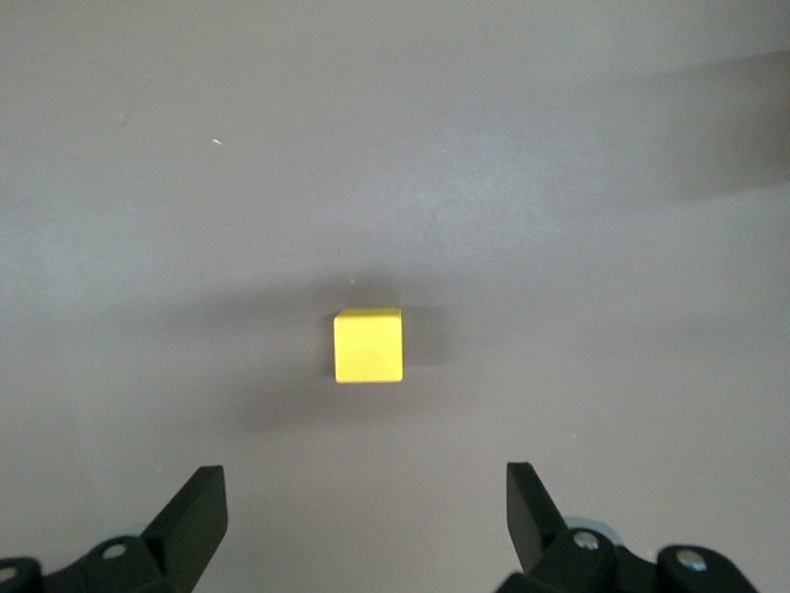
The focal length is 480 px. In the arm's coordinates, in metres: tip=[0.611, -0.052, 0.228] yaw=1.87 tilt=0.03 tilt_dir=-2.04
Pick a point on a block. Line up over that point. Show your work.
Block: at (368, 334)
Where the gripper would land: (386, 355)
Error right in the picture ≈ -0.013 m
Error up in the picture ≈ 0.016 m
Picture right, in the arm's axes = (cos(yaw), sin(yaw)) = (cos(1.87), sin(1.87)) = (-0.295, 0.956)
Picture up, in the arm's axes = (-sin(yaw), cos(yaw)) = (-0.956, -0.295)
Move = error right * picture right + error up * picture up = -0.013 * (-0.295, 0.956) + 0.016 * (-0.956, -0.295) = (-0.011, -0.017) m
New position = tip + move = (0.611, -0.052) + (-0.011, -0.017) = (0.600, -0.069) m
Length of the move = sqrt((-0.011)^2 + (-0.017)^2) = 0.02025 m
Already lined up (within 0.02 m)? 0.02025 >= 0.02, so no
